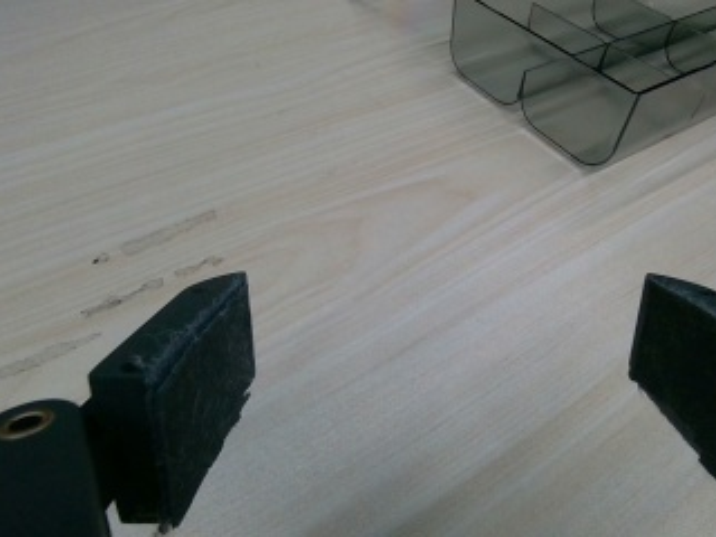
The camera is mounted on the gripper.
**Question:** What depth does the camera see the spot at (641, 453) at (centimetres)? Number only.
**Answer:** 14.4

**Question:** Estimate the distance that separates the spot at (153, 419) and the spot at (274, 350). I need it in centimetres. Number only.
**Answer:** 10.9

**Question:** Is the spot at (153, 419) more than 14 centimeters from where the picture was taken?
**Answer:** no

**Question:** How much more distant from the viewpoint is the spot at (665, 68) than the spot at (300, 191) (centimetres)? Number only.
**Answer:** 5.5

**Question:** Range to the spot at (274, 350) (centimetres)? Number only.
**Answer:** 17.4

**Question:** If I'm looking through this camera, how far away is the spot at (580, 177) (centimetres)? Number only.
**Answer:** 22.4

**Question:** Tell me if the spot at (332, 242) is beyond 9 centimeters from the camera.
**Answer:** yes

